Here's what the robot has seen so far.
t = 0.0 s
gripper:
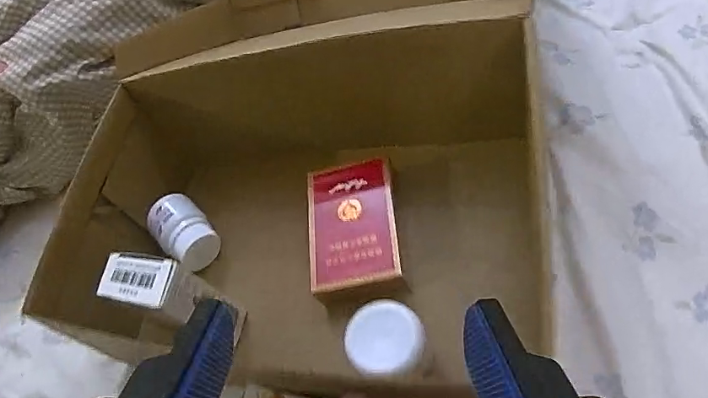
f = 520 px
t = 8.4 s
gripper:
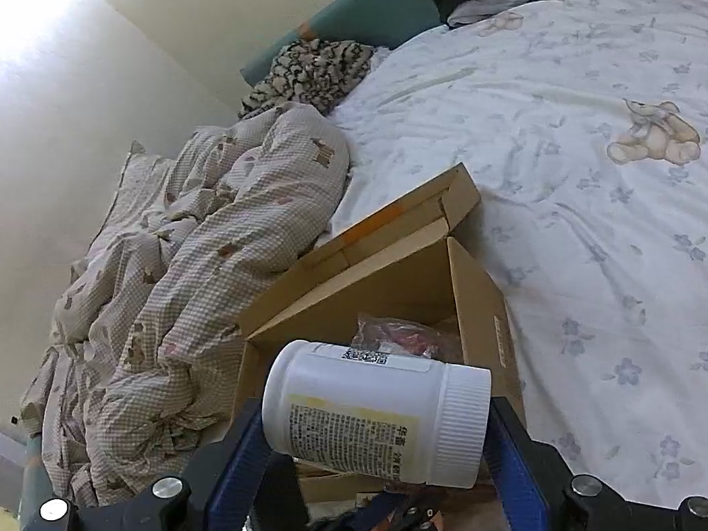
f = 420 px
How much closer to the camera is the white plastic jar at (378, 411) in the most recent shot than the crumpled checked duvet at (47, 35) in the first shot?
0.273 m
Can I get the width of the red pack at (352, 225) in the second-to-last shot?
0.053 m
